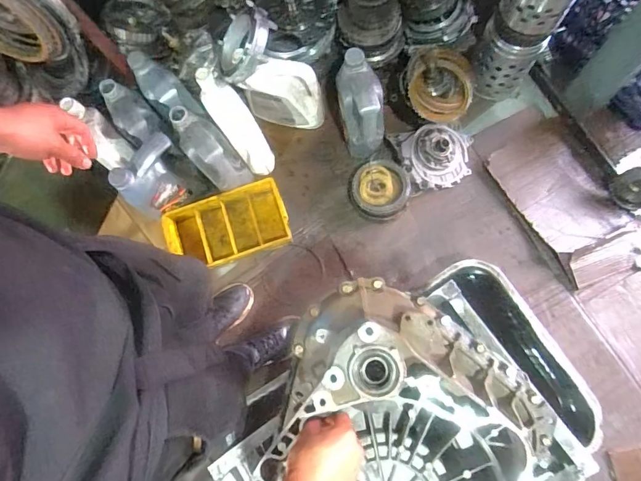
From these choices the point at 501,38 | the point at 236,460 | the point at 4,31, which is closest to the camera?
the point at 236,460

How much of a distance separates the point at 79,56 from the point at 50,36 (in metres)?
0.223

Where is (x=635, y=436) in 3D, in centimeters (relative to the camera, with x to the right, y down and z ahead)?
(84.4, 52.7, 116.0)

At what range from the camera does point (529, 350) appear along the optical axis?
3.785 feet

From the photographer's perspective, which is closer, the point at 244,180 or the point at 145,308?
the point at 145,308

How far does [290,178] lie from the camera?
1.365 meters

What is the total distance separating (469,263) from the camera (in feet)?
3.818

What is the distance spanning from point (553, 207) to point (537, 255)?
0.161 m

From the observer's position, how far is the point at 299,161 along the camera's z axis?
53.85 inches

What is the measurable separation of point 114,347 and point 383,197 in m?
1.011

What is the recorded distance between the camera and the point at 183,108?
3.764 ft

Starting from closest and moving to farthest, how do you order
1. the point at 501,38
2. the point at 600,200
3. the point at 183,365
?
1. the point at 183,365
2. the point at 501,38
3. the point at 600,200

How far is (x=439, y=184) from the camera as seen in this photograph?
1.298 meters

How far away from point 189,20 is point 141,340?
47.66 inches

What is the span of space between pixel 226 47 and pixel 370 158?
0.513 m

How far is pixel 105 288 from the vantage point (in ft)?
1.222

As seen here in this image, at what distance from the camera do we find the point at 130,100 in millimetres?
1182

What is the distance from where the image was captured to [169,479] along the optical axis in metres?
0.463

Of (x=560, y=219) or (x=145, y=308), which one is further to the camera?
(x=560, y=219)

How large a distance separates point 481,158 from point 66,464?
4.268ft

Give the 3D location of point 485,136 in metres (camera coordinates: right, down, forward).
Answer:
(0.517, -0.326, 1.356)

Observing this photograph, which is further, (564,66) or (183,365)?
(564,66)

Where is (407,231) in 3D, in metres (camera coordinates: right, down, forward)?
(0.264, -0.027, 1.309)
